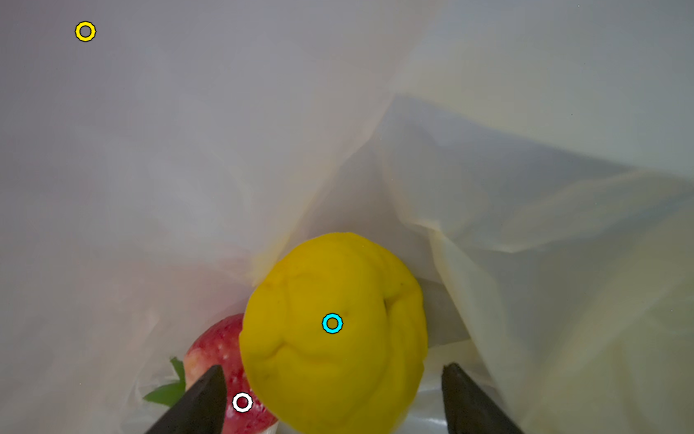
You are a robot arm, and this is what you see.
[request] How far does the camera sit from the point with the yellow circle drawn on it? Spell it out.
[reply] two hundred forty-seven millimetres
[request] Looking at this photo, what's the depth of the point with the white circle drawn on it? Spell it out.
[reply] one hundred fifteen millimetres
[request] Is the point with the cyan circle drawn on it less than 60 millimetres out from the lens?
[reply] no
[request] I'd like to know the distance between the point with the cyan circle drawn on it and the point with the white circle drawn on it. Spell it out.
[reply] sixty-two millimetres
